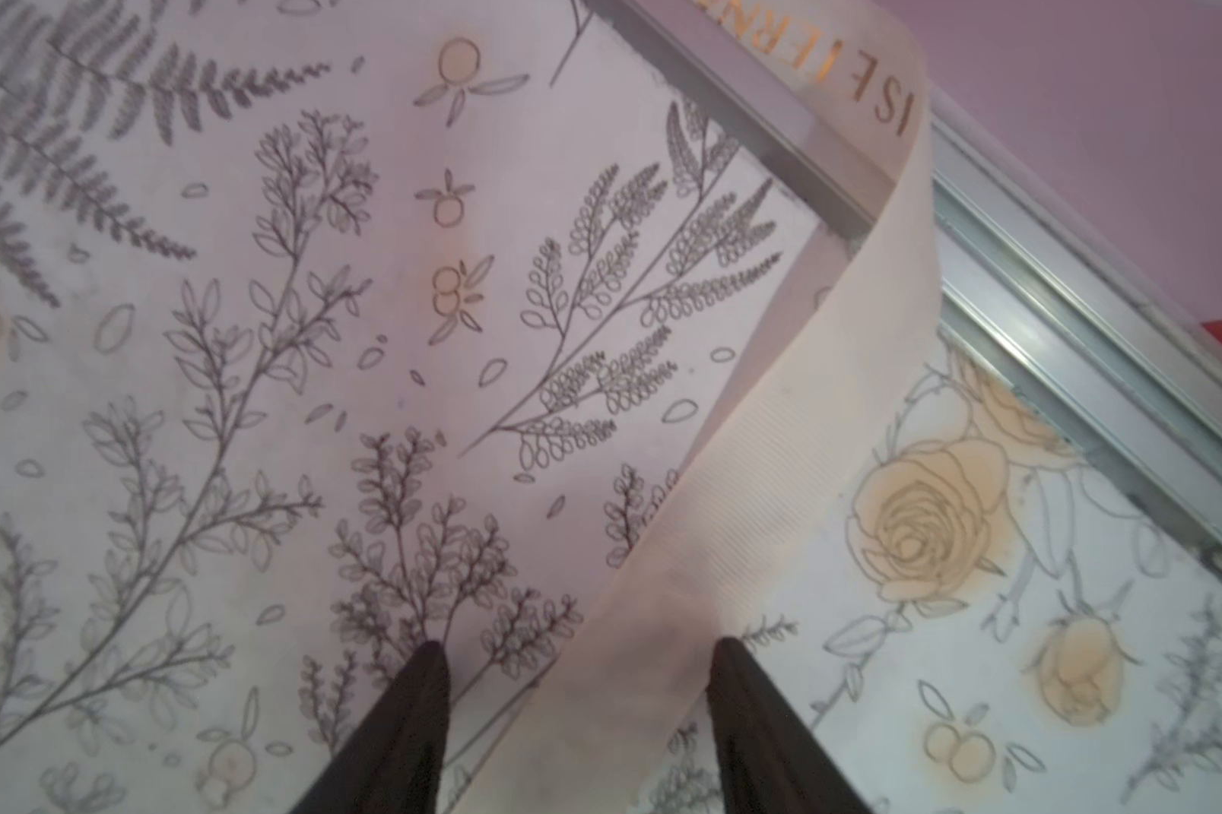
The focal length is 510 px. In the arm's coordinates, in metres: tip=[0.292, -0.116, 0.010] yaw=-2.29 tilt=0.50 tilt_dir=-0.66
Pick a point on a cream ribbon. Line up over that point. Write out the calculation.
Cream ribbon: at (551, 793)
Where the gripper would land: (575, 663)
Offset right in the image ~ -0.004 m
Offset up in the image ~ -0.024 m
Image right, in the arm's axes = (cos(yaw), sin(yaw)) = (cos(-2.29), sin(-2.29)) = (-0.659, -0.752)
Image up, in the arm's axes = (-sin(yaw), cos(yaw)) = (0.752, -0.659)
Move = offset right * image right + offset up * image up = -0.004 * (-0.659, -0.752) + (-0.024) * (0.752, -0.659) = (-0.015, 0.019) m
Target = tip + move = (0.292, -0.116) + (-0.015, 0.019) = (0.277, -0.097) m
Distance to move = sqrt((-0.015)**2 + 0.019**2) = 0.024 m
Lined up before moving (within 0.02 m)? 0.024 >= 0.02, so no
